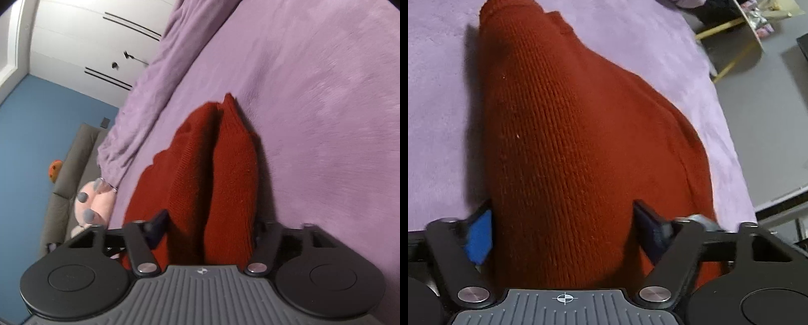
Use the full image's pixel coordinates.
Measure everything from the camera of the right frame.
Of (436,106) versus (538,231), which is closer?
(538,231)

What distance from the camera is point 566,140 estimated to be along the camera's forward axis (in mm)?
129

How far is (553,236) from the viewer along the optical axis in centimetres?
11.5

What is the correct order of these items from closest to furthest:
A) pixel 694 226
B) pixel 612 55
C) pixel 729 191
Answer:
pixel 694 226 → pixel 612 55 → pixel 729 191

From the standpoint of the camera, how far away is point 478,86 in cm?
17.7

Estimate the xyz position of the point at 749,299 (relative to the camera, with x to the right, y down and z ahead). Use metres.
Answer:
(0.034, 0.032, 0.062)

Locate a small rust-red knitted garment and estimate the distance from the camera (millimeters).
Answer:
(563, 122), 135 millimeters

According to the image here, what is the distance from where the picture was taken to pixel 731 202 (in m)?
0.47

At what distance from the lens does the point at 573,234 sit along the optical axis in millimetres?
116

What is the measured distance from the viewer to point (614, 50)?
1.158 feet

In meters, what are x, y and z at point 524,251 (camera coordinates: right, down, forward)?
(-0.032, 0.036, 0.117)

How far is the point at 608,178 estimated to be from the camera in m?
0.13

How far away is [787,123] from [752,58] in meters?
0.56

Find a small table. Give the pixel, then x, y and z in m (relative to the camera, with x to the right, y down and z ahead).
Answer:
(750,21), at (0.939, -0.852, 1.665)

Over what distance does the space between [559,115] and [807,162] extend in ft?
6.18

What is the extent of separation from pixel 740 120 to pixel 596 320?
6.950 feet

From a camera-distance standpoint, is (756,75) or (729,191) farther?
(756,75)

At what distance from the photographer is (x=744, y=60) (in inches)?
78.91

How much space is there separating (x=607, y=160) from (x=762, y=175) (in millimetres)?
1890
